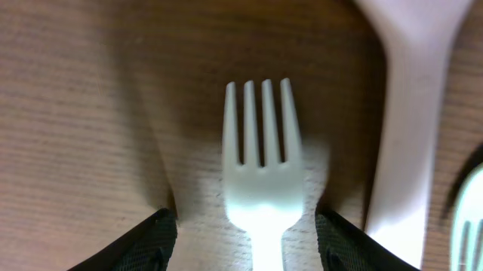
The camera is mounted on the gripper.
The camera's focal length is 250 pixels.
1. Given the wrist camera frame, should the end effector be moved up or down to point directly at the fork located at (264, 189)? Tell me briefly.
The gripper should go up.
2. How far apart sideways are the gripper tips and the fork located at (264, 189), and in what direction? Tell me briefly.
Maybe 0.8 cm to the right.
